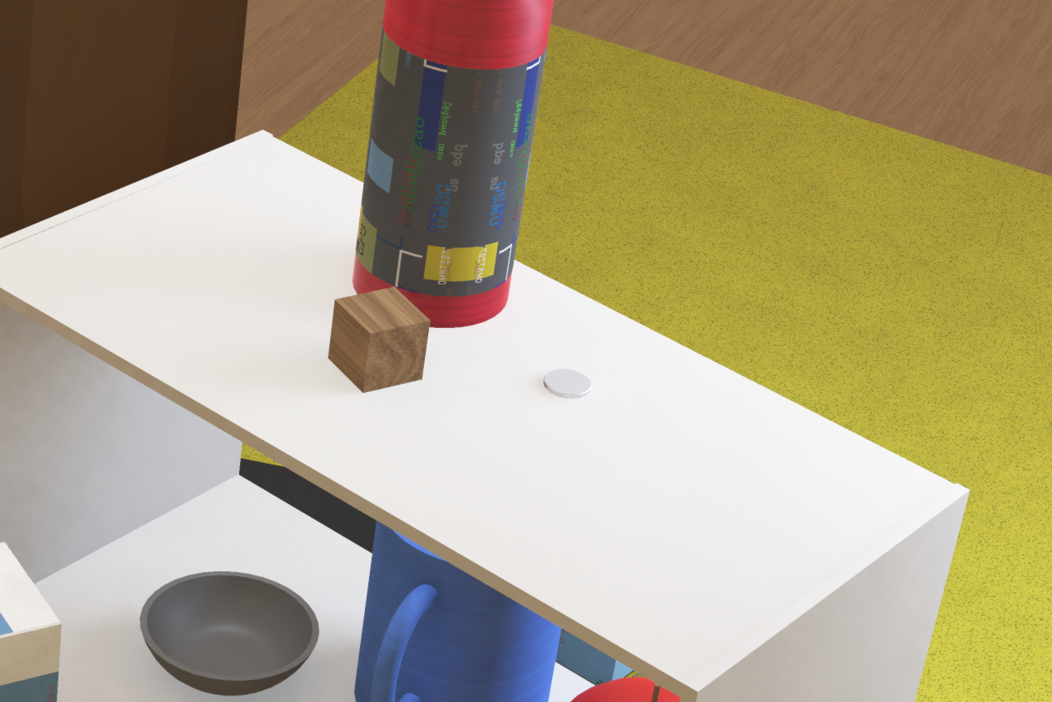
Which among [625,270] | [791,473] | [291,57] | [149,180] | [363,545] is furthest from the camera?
[291,57]

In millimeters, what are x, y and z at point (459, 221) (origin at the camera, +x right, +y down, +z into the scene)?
(-26, -51, 1126)

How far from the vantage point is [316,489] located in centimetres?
157.8

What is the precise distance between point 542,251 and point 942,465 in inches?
13.38

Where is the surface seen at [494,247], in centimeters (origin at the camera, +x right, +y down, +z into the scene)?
(-1.3, -4.2, 114.1)

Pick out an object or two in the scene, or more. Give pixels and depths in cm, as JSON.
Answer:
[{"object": "block", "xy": [378, 339], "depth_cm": 109.1}, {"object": "coin", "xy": [567, 383], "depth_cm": 112.4}]

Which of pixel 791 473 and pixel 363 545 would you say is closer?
pixel 791 473

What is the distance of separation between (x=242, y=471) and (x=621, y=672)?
0.883 ft

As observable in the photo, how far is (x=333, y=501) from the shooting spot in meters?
1.570

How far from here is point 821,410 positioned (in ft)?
6.103

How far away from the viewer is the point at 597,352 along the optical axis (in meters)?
1.152

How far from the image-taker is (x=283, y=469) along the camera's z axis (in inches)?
62.60

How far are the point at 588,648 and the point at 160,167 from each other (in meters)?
1.048

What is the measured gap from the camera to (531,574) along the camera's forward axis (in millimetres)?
1013

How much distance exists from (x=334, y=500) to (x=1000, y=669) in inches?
15.79

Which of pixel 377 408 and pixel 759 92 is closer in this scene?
pixel 377 408

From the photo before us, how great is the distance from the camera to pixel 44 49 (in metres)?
2.122

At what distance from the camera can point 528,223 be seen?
2024mm
